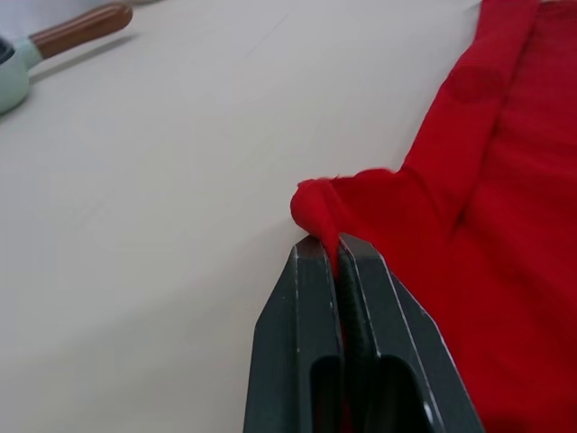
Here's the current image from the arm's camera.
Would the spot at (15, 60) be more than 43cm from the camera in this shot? No
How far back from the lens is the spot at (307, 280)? About 6.8cm
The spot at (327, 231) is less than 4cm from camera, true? No
